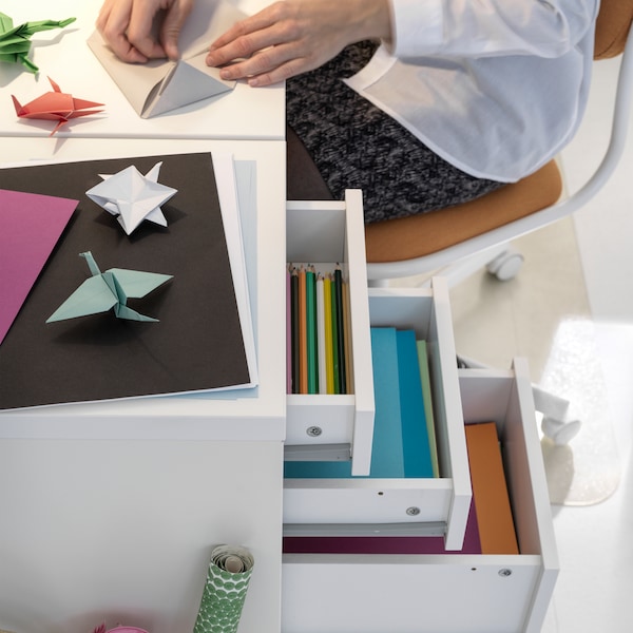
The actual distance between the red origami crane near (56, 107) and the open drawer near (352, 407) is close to 56cm.
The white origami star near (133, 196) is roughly 10cm across.
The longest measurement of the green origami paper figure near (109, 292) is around 15cm.
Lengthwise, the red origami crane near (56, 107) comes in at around 11cm.
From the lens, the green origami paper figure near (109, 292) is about 170cm away.
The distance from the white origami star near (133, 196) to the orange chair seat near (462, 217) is 68cm.
